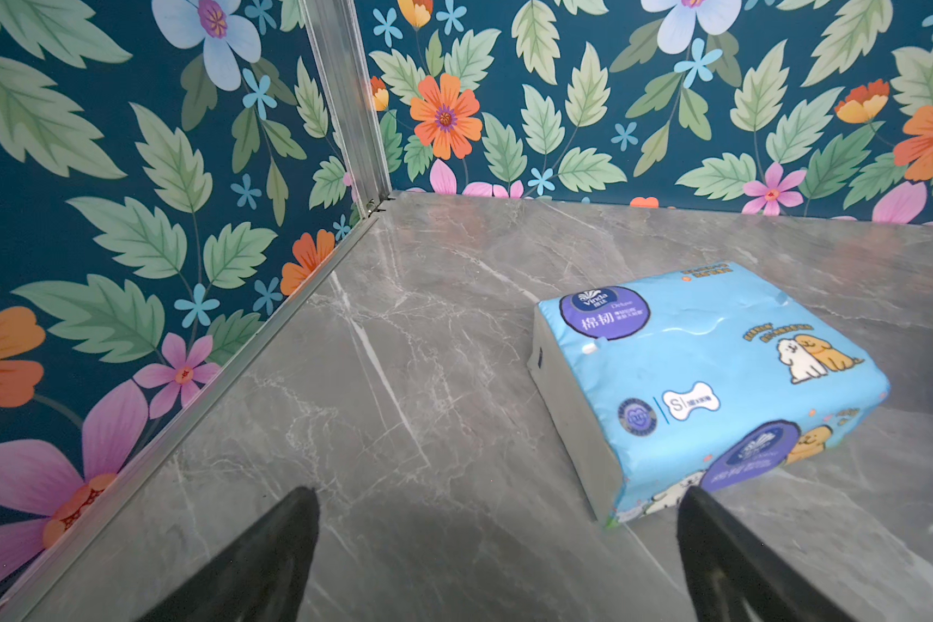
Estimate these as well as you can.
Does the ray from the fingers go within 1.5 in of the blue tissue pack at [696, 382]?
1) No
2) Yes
1) No
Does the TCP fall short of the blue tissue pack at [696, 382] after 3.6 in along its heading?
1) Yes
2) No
2) No
